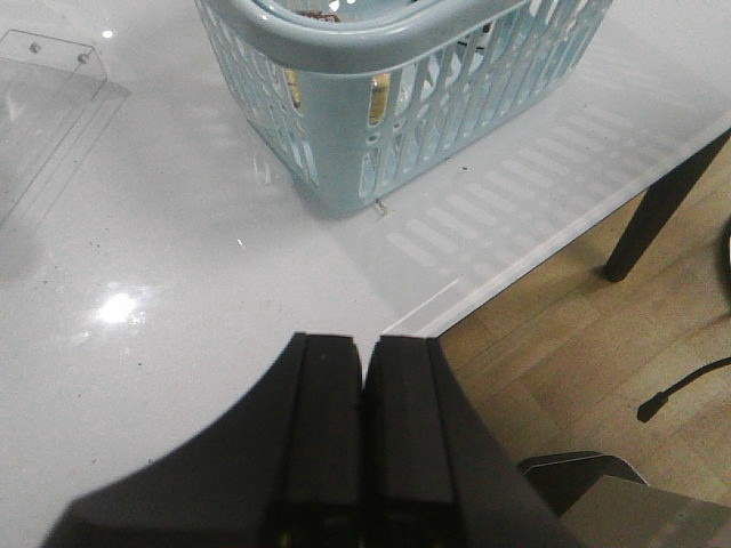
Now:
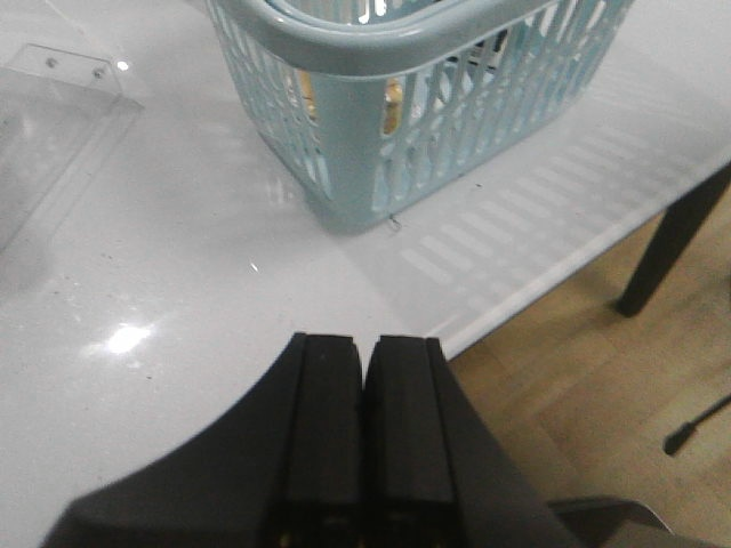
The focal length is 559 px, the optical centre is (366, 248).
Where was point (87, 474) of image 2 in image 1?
[84, 460]
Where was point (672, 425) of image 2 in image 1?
[651, 384]
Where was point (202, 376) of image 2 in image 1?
[193, 362]
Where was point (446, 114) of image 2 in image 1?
[432, 102]
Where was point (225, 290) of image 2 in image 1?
[214, 276]
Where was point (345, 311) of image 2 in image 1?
[333, 296]
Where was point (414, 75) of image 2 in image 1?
[398, 69]
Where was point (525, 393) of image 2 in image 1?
[511, 357]
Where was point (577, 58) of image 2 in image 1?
[566, 40]
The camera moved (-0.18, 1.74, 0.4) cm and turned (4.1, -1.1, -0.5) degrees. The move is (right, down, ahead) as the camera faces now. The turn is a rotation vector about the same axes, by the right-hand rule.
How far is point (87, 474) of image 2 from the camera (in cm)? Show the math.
Same point in image 1: (84, 460)
Lens distortion: small
With the camera's turn undone = (84, 460) rotated by (-4.1, 1.1, 0.5) degrees = (87, 502)
Shift in y = 502 - 474 = 28 px
Pixels from centre = 502 - 248 = 254 px
Depth = (focal length · move down - pixels from centre · move ahead) / shift = (559 · 1.74 - 254 · 0.4) / 28 = (972.66 - 101.6) / 28 = 871.06 / 28 = 31.1 cm
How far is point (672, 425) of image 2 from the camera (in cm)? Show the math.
Same point in image 1: (651, 384)
Lens distortion: small
With the camera's turn undone = (651, 384) rotated by (-4.1, 1.1, 0.5) degrees = (669, 431)
Shift in y = 431 - 425 = 6 px, too small to triangulate
Estimated depth ≈ 111.0 cm
